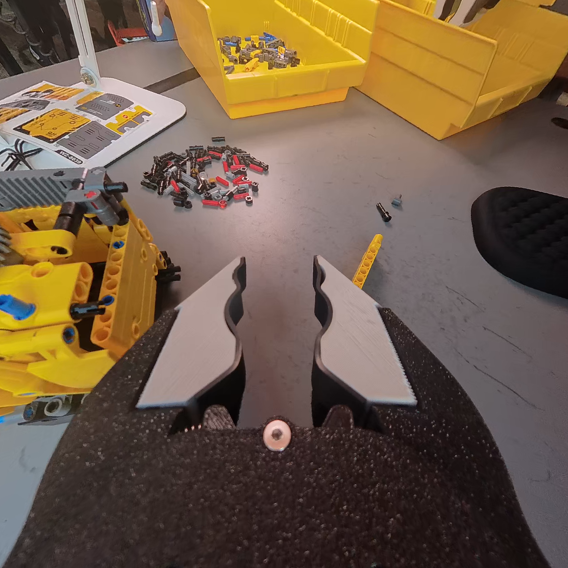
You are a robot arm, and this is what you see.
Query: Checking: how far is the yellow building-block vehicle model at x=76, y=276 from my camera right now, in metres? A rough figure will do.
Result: 0.08 m
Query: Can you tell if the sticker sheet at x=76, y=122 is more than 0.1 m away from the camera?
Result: Yes
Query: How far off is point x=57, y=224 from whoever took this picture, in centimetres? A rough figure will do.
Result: 10 cm
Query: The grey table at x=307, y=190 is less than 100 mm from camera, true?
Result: No
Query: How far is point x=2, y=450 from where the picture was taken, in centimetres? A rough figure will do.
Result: 13 cm
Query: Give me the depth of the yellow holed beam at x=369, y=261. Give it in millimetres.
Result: 190 mm
